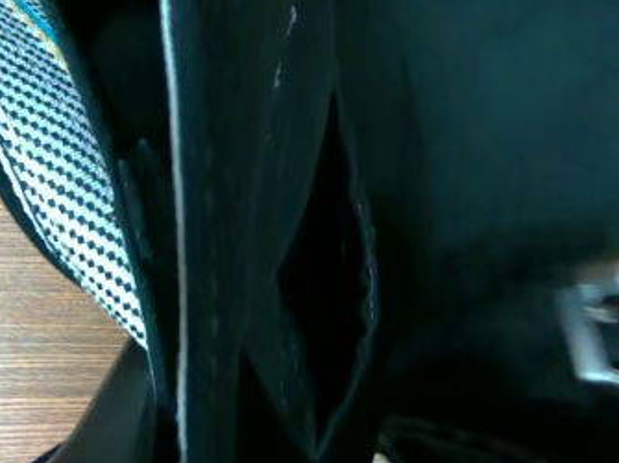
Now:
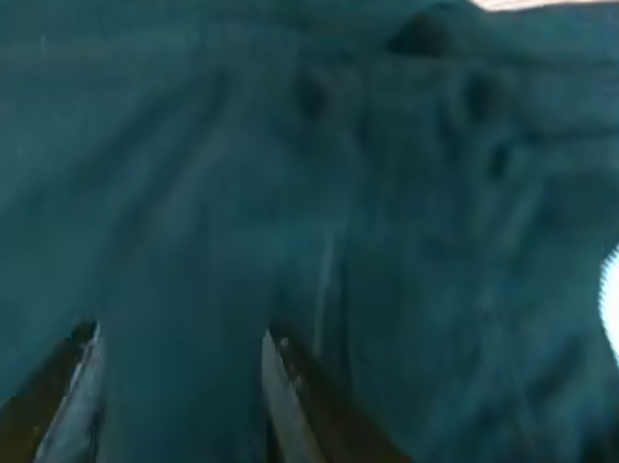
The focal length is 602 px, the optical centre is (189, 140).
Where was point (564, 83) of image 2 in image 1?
out of view
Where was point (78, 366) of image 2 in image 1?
on the gripper
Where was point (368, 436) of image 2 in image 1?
on the gripper
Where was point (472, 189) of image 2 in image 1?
out of view
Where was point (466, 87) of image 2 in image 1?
out of view
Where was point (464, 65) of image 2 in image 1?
out of view
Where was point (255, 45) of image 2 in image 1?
out of view
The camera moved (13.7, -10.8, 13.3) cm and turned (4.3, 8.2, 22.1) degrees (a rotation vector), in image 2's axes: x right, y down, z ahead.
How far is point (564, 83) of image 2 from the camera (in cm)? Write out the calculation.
Match in image 1: out of view, so can't triangulate
Depth by eye ≈ 23.3 cm
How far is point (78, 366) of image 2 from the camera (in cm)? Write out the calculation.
Match in image 1: it moves with the camera, so can't triangulate
Depth by eye ≈ 7.7 cm
